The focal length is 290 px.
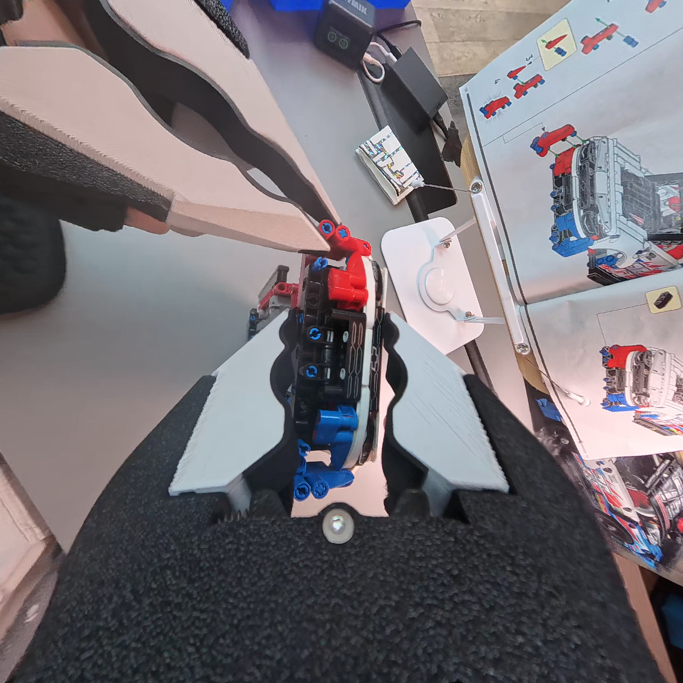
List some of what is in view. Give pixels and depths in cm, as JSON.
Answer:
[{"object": "black adapter", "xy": [414, 81], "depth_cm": 46.9}]

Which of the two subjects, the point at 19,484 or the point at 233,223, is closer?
the point at 233,223

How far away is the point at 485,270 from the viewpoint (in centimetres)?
55.1

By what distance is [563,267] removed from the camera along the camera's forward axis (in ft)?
0.95

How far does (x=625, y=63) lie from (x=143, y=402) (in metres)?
0.55

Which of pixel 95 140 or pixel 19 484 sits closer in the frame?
pixel 95 140

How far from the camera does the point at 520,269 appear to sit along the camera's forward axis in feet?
1.03

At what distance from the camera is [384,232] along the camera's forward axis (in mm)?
461

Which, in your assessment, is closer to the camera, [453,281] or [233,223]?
[233,223]

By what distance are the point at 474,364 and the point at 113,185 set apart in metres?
0.55

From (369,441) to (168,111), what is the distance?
15.5 cm

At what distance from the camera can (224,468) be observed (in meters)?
0.07

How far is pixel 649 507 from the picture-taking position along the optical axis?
436mm

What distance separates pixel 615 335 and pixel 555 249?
4.01 inches

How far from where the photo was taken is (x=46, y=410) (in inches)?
11.04

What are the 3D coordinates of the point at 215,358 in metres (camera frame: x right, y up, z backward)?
(-0.153, -0.021, -0.346)

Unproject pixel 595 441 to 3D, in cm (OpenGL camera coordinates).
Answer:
(32.8, -12.9, -37.0)

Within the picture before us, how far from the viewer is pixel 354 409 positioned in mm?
123
